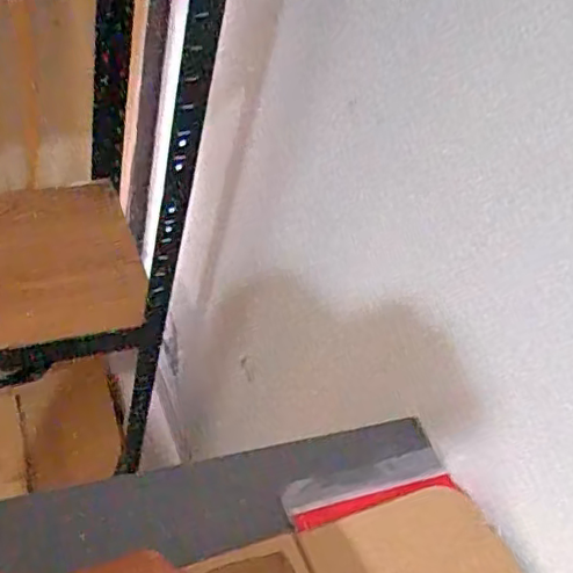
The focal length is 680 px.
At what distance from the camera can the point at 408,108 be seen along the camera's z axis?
0.968m

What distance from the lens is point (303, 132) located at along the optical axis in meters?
1.014

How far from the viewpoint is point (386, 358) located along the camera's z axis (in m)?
1.203

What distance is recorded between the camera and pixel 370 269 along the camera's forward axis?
1.122m

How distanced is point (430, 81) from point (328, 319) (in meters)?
0.395

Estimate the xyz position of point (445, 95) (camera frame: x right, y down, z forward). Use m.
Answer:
(0.181, -0.226, 0.953)

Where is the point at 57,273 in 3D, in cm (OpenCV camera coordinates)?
(-31.8, -1.7, 91.3)

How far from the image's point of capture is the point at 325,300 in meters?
1.158

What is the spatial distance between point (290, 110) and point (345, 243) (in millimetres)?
230

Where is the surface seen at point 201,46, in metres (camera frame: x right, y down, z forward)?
(-0.078, -0.200, 0.612)

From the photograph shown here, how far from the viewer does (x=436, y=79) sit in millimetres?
941

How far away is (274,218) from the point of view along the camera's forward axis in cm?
112.5

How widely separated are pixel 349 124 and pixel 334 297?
11.12 inches

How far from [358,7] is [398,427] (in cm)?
49.7

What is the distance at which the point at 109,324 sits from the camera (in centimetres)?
86.6

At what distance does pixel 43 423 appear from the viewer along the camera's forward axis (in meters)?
1.231
